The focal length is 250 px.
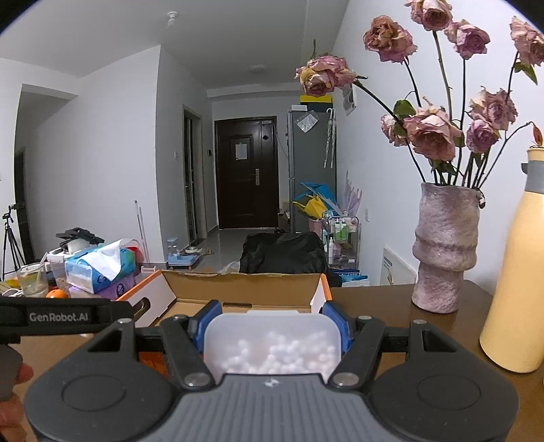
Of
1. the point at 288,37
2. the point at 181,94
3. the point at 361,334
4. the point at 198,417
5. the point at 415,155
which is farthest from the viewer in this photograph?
the point at 181,94

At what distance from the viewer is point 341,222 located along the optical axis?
1.829m

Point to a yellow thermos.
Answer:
[517, 272]

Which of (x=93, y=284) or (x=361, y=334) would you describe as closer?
(x=361, y=334)

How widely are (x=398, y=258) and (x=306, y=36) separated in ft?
8.481

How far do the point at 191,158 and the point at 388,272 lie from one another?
339.7 centimetres

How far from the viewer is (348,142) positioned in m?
2.150

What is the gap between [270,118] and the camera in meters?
4.284

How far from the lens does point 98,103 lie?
7.288 feet

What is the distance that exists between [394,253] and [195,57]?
336.6cm

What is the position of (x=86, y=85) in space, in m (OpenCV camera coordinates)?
(-2.481, -2.134, 2.146)

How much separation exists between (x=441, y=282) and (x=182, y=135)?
3.542m

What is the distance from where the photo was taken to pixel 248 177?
4.631 m

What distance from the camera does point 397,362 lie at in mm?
298

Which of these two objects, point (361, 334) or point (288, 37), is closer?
point (361, 334)

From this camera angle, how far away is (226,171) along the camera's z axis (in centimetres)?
461.2

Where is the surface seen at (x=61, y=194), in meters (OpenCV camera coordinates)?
(-2.908, -0.697, 2.525)

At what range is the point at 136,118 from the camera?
2299 millimetres
